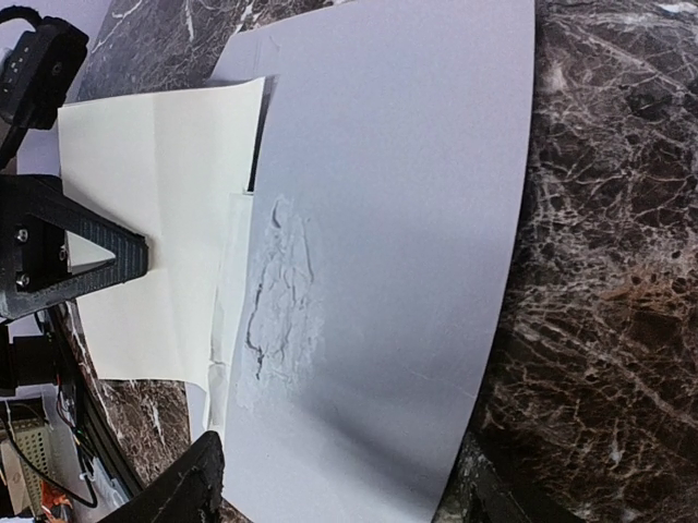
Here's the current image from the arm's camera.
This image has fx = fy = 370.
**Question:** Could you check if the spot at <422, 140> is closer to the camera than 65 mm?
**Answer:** No.

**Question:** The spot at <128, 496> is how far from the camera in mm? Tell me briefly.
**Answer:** About 257 mm from the camera.

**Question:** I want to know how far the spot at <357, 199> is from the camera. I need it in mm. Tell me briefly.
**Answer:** 118 mm, roughly.

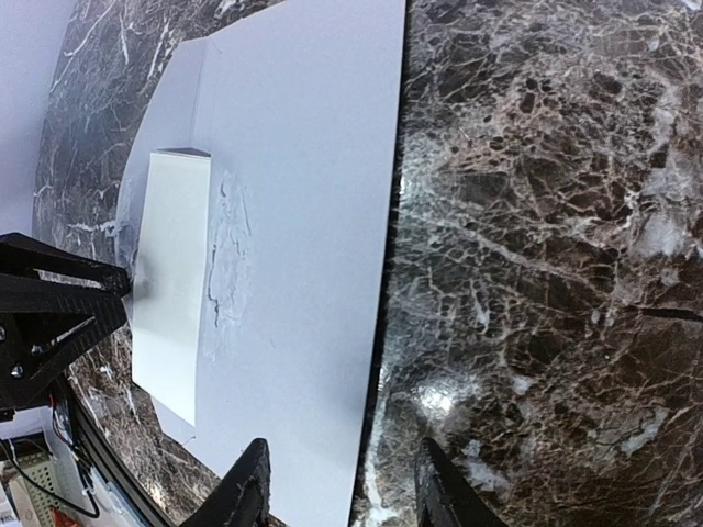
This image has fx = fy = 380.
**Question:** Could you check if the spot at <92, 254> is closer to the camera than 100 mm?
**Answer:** No.

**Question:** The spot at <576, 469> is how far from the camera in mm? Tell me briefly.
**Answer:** About 77 mm from the camera.

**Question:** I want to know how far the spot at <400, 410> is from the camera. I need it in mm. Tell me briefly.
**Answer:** 108 mm, roughly.

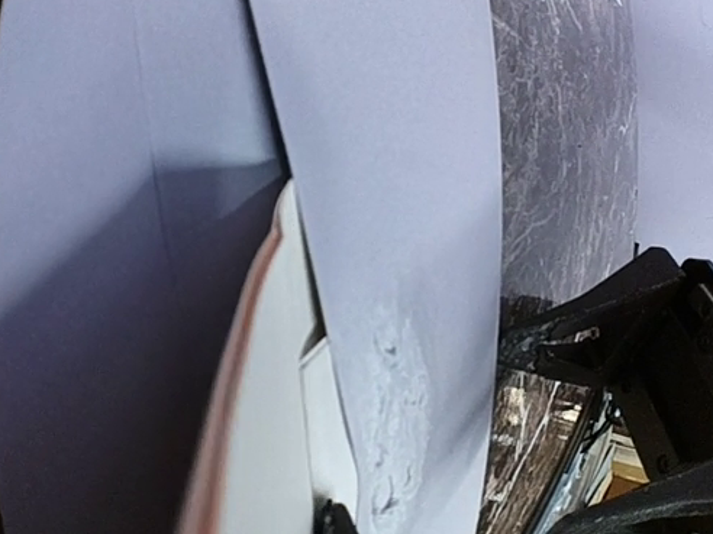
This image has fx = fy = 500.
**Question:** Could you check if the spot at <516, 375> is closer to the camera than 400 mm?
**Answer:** Yes.

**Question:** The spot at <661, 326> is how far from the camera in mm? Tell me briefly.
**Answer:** About 181 mm from the camera.

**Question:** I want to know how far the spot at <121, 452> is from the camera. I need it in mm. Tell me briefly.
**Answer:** 59 mm, roughly.

